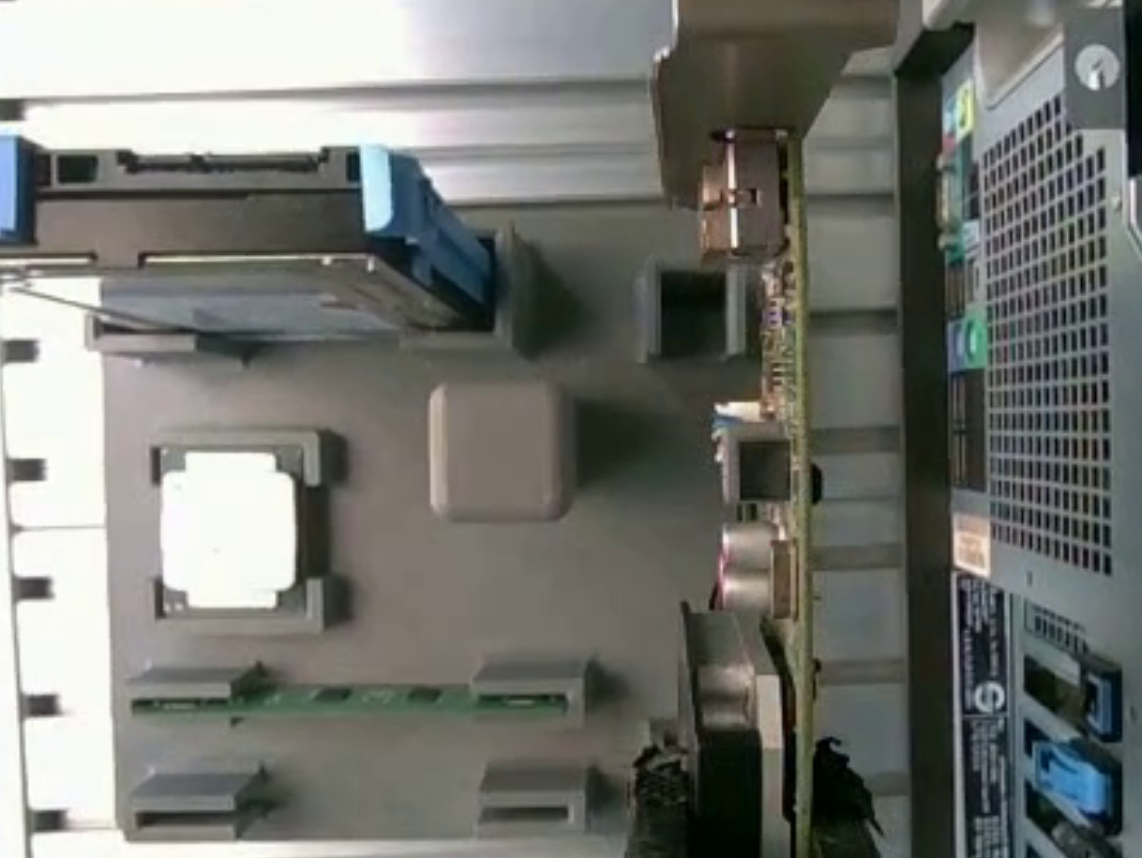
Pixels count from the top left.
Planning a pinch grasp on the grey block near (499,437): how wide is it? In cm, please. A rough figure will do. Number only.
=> 3
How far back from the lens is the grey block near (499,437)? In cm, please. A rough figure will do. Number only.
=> 23
